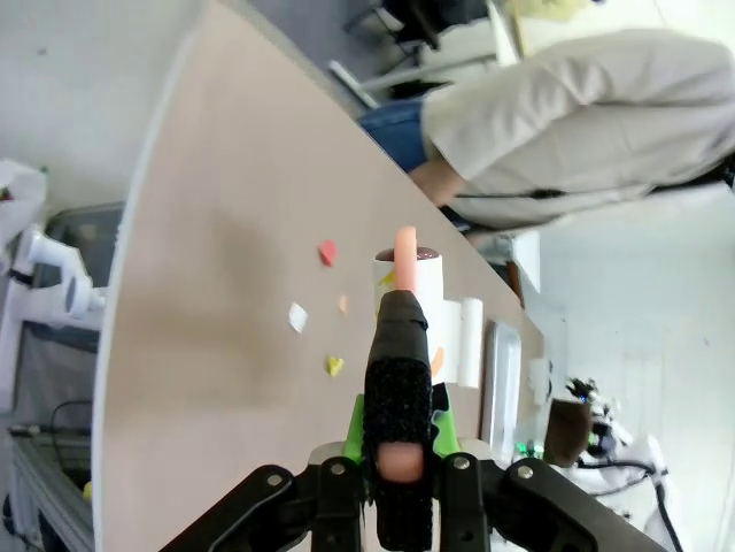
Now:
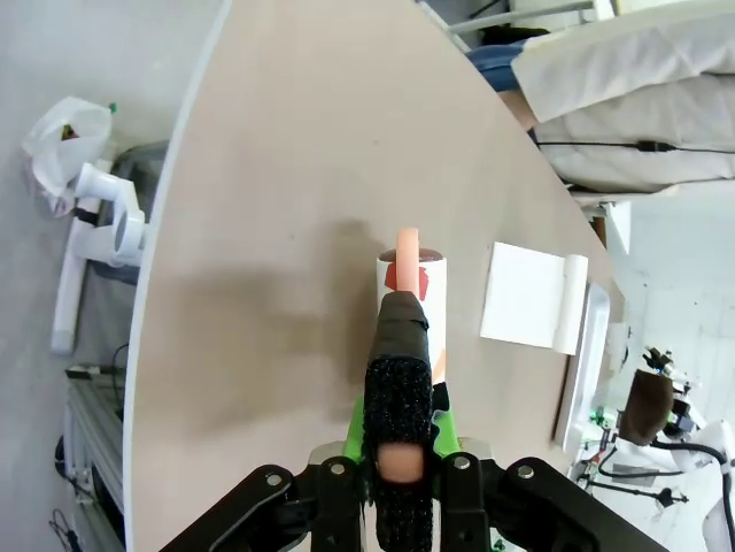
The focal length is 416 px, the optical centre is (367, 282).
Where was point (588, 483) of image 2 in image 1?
hidden
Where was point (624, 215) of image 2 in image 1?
[530, 255]
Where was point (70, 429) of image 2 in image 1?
[16, 488]
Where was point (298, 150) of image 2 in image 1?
[222, 227]
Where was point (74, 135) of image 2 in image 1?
[9, 197]
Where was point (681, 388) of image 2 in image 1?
[601, 411]
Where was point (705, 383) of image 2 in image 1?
[633, 404]
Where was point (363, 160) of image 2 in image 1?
[275, 232]
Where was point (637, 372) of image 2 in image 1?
[554, 400]
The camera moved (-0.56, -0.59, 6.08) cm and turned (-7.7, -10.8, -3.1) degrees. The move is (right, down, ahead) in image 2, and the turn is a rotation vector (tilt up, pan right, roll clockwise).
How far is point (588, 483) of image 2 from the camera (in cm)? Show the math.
Match in image 1: hidden, so can't triangulate
Depth: about 221.1 cm
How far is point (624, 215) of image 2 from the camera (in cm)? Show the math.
Match in image 1: (530, 255)
Lens distortion: too large to triangulate
Depth: about 136.8 cm
